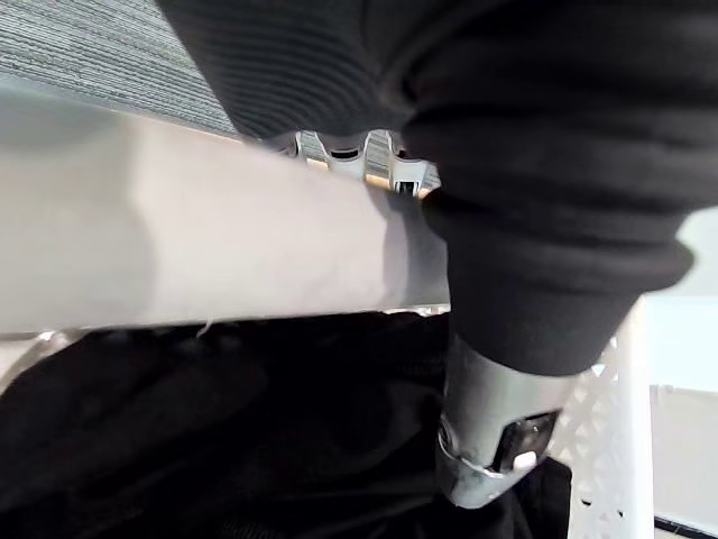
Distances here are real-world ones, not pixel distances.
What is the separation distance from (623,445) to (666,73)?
13.4 centimetres

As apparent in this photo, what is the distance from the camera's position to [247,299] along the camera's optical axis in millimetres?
72

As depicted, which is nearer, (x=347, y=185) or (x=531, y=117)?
(x=531, y=117)

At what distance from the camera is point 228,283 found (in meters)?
0.07

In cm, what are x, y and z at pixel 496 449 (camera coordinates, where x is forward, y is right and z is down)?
(7.4, 2.7, 3.6)

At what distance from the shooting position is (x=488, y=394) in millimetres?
67

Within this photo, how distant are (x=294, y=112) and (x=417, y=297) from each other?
5.5 cm

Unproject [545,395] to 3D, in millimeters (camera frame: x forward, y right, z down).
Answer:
(66, 34, 22)

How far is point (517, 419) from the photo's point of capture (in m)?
0.07

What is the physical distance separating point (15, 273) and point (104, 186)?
18mm

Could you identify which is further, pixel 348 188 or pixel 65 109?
pixel 348 188

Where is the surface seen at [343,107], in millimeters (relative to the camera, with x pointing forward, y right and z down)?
(80, -6, -41)

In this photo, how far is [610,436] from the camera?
12.8cm

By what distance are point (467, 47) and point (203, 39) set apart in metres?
0.05

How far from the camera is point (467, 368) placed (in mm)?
67

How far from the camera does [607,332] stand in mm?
61

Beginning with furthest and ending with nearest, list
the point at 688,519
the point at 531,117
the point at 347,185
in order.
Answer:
the point at 688,519
the point at 347,185
the point at 531,117

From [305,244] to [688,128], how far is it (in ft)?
0.20

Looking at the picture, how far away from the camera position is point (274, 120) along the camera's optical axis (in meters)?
0.09

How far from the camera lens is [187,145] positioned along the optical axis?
0.06 m

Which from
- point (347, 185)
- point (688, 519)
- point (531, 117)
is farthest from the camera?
point (688, 519)

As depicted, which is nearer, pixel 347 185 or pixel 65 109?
pixel 65 109

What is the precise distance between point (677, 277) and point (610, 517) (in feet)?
0.39
